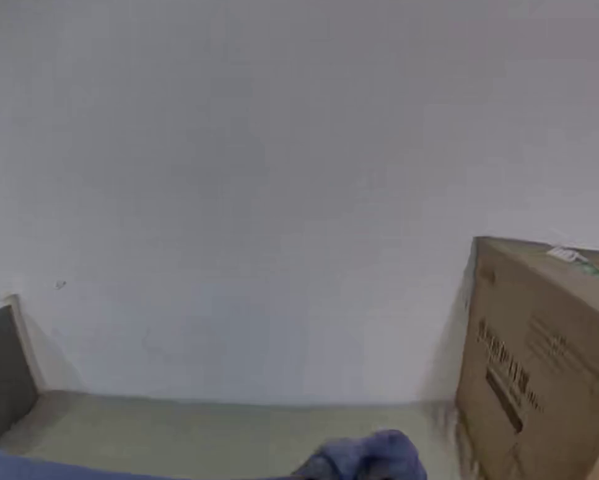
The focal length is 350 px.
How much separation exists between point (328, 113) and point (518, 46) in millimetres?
541

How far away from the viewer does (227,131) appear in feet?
2.87

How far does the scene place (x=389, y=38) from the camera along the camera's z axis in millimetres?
787

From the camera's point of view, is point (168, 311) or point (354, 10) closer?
point (354, 10)

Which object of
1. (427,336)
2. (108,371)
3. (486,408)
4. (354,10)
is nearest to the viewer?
(486,408)

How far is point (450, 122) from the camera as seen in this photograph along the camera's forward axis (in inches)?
31.53

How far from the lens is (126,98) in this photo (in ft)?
2.92

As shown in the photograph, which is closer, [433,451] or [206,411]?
[433,451]

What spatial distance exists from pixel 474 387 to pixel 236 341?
0.67 metres

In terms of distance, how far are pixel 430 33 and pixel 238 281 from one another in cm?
81.2

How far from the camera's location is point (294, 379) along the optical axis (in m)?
0.96

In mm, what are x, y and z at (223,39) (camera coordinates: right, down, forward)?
(-207, -530, 837)

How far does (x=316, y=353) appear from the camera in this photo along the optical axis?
0.94 m

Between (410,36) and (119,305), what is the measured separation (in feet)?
3.56

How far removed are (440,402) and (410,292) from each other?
14.26 inches

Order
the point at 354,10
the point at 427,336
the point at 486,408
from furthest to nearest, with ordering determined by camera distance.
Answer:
the point at 427,336 → the point at 354,10 → the point at 486,408

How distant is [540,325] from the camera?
19.15 inches

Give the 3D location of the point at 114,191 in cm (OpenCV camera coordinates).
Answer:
(-52.8, -15.8, 93.3)

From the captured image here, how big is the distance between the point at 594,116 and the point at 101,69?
1.39 m

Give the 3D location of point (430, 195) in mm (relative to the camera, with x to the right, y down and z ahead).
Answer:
(322, -119, 838)

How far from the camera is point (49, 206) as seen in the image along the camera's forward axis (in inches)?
38.04

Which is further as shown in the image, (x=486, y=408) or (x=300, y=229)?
(x=300, y=229)

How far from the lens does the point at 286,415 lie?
0.91m
